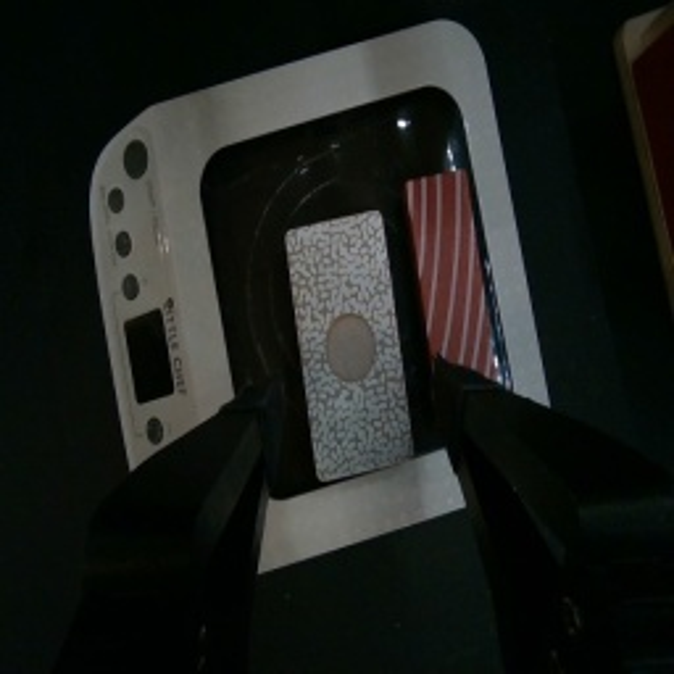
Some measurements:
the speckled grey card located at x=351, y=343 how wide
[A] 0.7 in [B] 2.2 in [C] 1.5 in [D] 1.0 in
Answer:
[C] 1.5 in
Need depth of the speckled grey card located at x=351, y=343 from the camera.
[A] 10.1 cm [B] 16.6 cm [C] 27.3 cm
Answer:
[B] 16.6 cm
